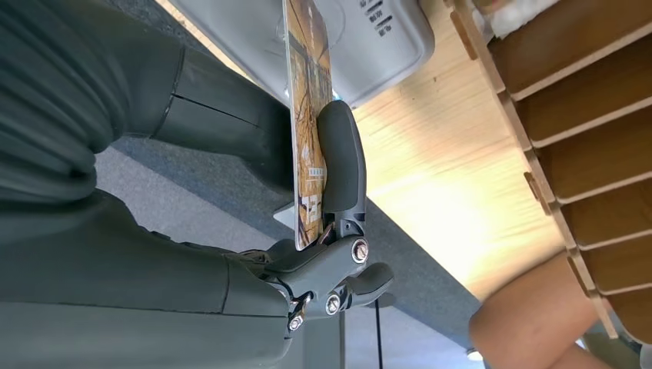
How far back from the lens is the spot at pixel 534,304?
approximately 35.3cm

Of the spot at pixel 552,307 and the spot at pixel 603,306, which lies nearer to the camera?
the spot at pixel 603,306

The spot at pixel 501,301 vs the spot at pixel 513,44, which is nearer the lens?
the spot at pixel 513,44

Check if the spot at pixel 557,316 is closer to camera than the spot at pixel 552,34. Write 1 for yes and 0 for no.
0

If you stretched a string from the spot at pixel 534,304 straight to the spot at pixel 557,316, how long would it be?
approximately 2.2cm

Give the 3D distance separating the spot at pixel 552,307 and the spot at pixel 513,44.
approximately 32.4cm

